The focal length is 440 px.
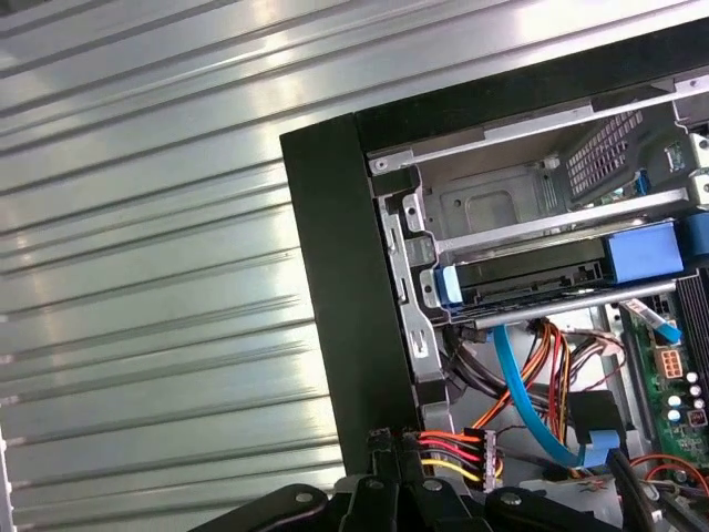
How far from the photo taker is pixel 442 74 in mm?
359

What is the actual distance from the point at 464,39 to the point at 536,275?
9.90 inches

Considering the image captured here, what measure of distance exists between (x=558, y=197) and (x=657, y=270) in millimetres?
165

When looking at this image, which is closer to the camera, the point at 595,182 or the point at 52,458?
the point at 595,182

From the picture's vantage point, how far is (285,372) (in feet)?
1.22

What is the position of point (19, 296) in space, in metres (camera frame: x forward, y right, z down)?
(0.418, -0.323, 0.024)

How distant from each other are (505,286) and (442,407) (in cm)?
6.1

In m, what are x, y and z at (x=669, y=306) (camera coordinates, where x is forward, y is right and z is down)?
(0.308, 0.224, 0.025)

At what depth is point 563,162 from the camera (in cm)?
32.2

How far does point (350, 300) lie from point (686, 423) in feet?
0.91

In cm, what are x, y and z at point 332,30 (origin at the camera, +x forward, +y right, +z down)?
(37.5, -1.8, -20.8)

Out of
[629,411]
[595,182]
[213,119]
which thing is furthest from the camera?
[213,119]

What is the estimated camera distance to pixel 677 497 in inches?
11.26

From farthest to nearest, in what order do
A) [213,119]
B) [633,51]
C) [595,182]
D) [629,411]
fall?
[213,119], [629,411], [595,182], [633,51]

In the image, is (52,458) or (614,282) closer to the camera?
(614,282)

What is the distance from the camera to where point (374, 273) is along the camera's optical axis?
7.38 inches

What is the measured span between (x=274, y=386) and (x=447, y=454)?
0.736 ft

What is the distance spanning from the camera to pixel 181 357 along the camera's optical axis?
0.39 meters

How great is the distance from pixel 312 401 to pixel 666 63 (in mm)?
316

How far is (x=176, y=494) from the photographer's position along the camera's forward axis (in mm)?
382

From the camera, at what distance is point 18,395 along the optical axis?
41.5 cm

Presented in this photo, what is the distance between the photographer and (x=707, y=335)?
0.985 feet
